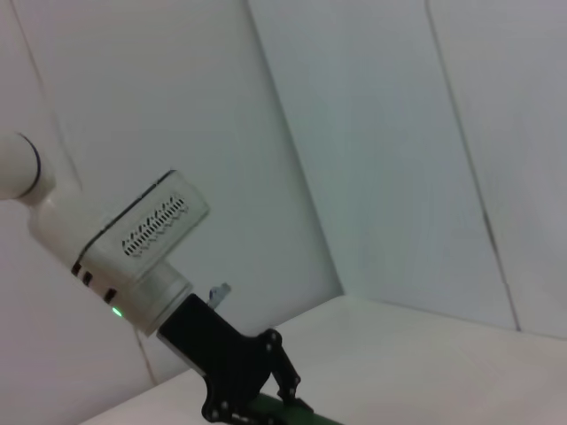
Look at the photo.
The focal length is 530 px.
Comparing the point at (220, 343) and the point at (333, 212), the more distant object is the point at (333, 212).
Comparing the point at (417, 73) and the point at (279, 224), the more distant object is the point at (279, 224).
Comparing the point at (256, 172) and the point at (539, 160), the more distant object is the point at (256, 172).
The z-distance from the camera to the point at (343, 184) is 0.856 meters.
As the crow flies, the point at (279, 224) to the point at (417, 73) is 0.439 meters.
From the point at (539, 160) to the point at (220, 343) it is 0.349 meters.
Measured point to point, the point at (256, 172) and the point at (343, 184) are 0.184 meters apart.
